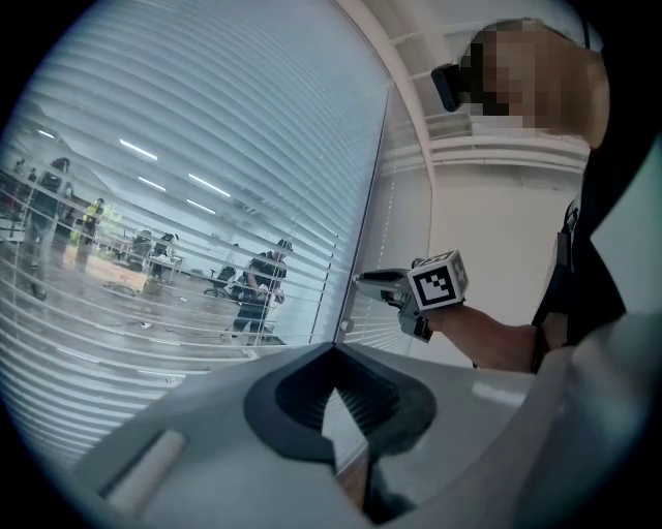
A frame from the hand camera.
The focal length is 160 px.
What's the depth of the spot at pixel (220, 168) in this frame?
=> 15.3 centimetres.
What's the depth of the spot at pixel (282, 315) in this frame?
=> 24.9 centimetres.
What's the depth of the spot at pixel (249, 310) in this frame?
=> 20.7 centimetres.
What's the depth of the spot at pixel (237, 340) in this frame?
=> 19.3 centimetres.
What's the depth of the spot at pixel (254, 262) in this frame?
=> 20.8 centimetres.
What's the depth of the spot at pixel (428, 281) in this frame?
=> 20.2 centimetres.
